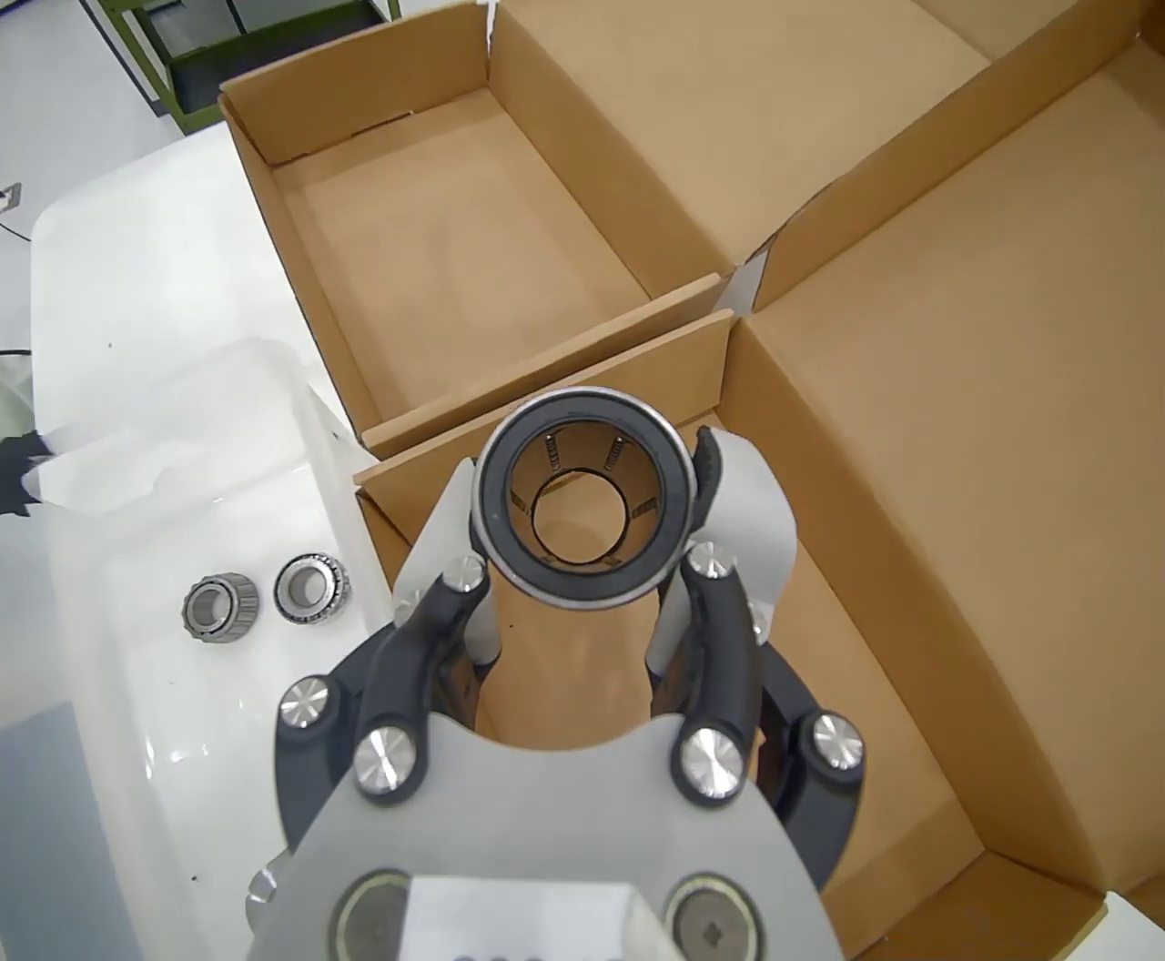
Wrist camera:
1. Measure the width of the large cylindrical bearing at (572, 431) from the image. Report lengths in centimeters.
Roughly 4.8 centimeters
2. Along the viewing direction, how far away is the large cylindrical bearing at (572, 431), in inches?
Roughly 4.1 inches
